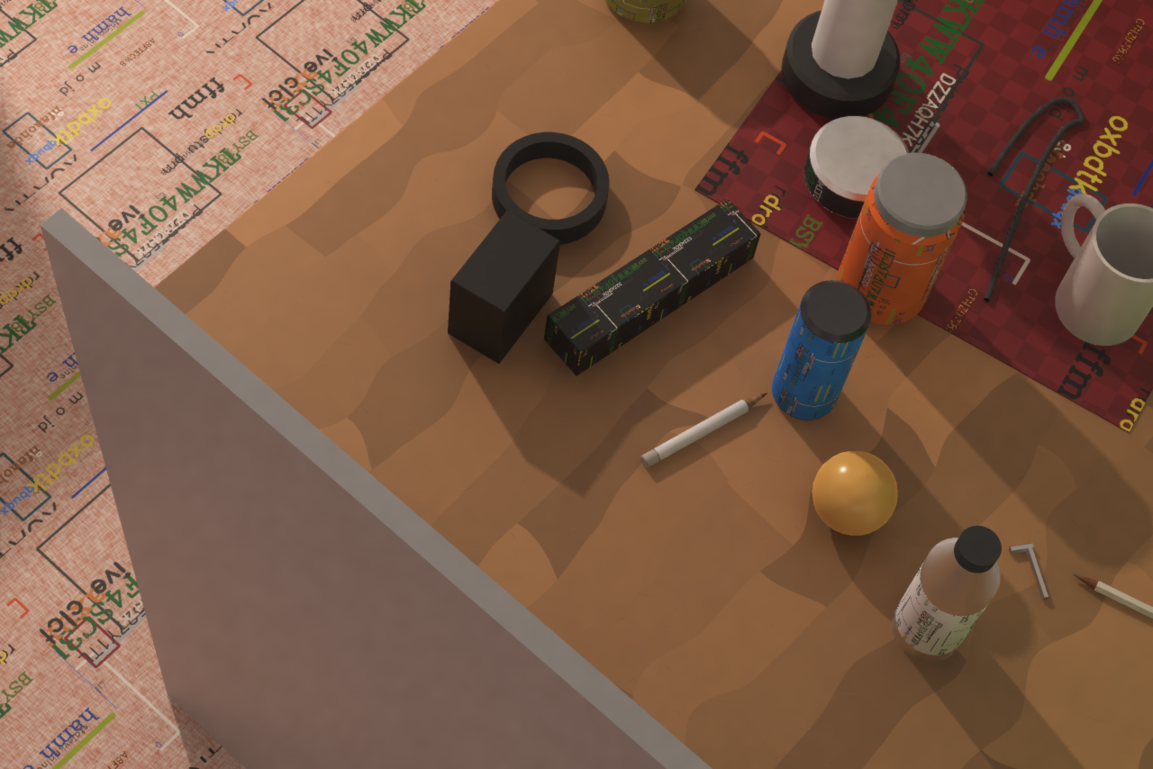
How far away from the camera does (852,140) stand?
1.706 meters

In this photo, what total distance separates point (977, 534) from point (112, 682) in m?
1.237

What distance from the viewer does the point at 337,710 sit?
1811 millimetres

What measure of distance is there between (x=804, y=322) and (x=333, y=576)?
398 mm

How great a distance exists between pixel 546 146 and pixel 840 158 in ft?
0.798

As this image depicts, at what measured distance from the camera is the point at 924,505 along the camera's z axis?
1.593 metres

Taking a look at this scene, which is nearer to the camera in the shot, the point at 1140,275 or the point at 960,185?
the point at 960,185

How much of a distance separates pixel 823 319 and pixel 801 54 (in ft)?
1.085

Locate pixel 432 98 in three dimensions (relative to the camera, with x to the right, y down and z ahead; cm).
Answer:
(-12.1, -24.1, 173.4)

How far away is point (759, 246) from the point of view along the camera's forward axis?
66.64 inches

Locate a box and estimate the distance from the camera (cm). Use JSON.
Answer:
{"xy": [503, 286], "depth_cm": 155.8}

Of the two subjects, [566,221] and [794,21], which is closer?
[566,221]

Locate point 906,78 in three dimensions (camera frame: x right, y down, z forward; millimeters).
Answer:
(287, -265, 1785)

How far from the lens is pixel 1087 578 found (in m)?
1.568

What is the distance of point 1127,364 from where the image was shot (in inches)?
65.65

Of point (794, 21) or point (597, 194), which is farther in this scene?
point (794, 21)

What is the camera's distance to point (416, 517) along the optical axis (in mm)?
1371

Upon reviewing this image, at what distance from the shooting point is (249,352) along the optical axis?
1.606 metres
